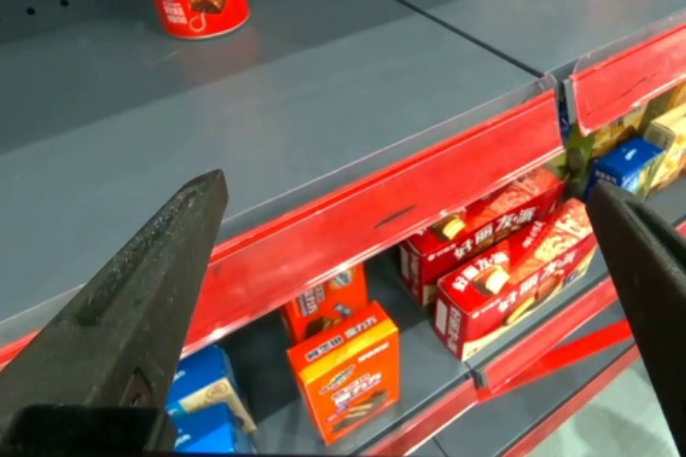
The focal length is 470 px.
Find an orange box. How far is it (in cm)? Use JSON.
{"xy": [346, 359], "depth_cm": 42.3}
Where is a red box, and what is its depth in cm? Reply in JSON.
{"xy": [520, 274], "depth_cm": 54.4}
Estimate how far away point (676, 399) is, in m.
0.09
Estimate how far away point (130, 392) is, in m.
0.08
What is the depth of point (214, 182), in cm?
12.0
